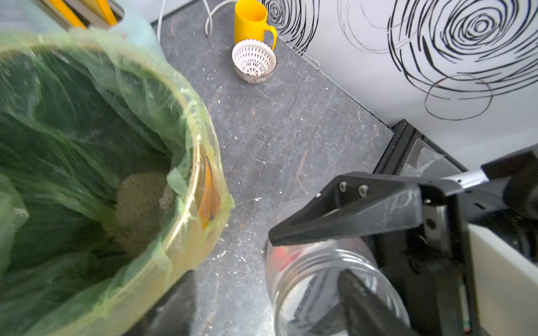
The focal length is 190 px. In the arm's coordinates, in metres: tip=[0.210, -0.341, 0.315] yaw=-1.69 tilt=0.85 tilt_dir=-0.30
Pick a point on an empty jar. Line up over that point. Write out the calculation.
Empty jar: pixel (314, 279)
Spot straight below the gripper: (236, 254)
Gap right in the image: about 0.024 m
Gap up in the image: about -0.001 m
Image right, in the arm's axes = (cos(yaw), sin(yaw)) = (cos(-1.69), sin(-1.69)) = (-0.119, -0.993)
Image up, in the arm's axes = (-sin(yaw), cos(yaw)) = (0.993, -0.119)
Move = gap right * image right + gap up * image up = 0.024 * (-0.119, -0.993) + (-0.001) * (0.993, -0.119) = (-0.004, -0.024) m
New position = tip + move = (0.210, -0.341) + (-0.004, -0.024) = (0.206, -0.365) m
Length of the move = sqrt((-0.004)^2 + (-0.024)^2) = 0.024 m
Lined up already (within 0.02 m)? 0.024 >= 0.02, so no
